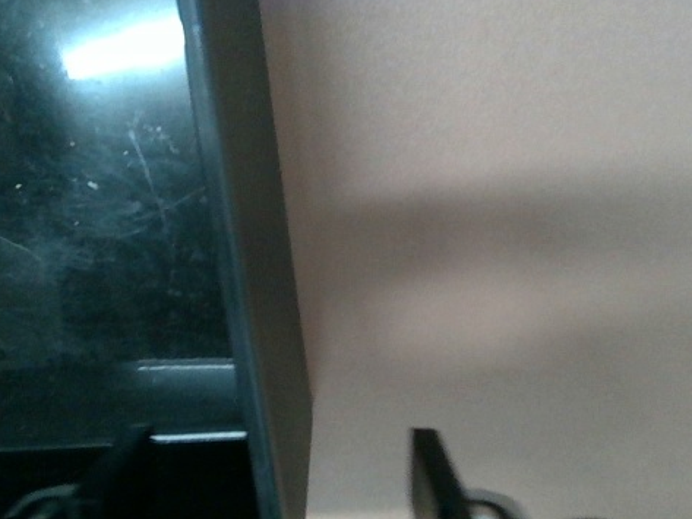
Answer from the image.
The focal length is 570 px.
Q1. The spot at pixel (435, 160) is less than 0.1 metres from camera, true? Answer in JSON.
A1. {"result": false}

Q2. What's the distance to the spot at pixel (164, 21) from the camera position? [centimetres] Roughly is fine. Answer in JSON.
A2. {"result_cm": 19}

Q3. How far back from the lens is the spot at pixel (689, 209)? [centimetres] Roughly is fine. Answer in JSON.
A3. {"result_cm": 19}

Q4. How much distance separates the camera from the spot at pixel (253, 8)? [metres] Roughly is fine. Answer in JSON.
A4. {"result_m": 0.17}

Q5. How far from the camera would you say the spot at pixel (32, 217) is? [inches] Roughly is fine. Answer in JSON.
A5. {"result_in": 8}

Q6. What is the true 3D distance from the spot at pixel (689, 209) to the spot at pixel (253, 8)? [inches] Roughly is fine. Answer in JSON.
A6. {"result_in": 6}

